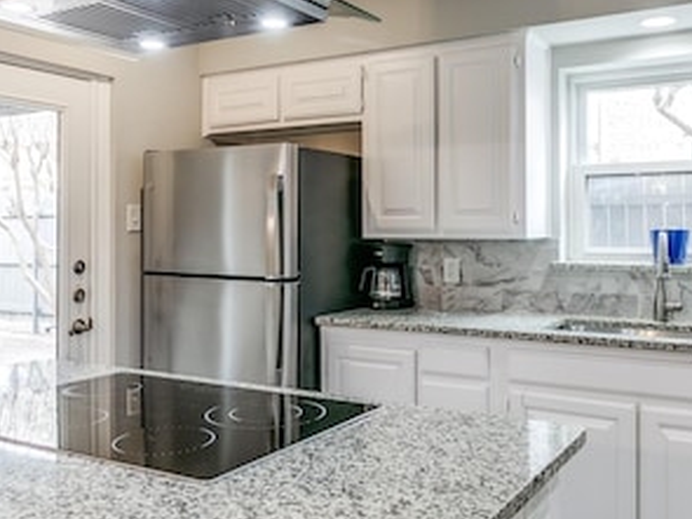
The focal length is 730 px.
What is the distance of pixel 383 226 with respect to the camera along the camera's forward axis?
3366mm

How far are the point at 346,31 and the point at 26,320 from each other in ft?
6.23

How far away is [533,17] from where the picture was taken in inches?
115

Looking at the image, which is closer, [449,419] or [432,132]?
[449,419]

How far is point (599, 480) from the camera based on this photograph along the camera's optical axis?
101 inches

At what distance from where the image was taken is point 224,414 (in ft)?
5.15

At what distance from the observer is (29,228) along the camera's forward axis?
310 cm

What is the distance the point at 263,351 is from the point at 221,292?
335 mm

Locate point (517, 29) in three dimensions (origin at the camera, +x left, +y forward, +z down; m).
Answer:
(-0.71, 2.97, -0.95)

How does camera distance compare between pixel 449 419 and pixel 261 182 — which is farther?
pixel 261 182

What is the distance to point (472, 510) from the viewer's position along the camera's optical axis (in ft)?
3.37

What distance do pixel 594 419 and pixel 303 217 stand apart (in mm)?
1399

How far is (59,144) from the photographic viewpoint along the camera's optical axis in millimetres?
3224

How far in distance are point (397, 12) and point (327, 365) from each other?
161 centimetres

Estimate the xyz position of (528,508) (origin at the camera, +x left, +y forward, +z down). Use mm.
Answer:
(-318, 1272, 429)

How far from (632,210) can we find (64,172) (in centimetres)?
251

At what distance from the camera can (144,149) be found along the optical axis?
11.6ft

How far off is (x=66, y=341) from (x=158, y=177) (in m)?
0.83

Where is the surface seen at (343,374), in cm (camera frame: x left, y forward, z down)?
(1, 311, 48)

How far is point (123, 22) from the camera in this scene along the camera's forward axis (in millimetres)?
1599

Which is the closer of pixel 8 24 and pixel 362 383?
pixel 8 24
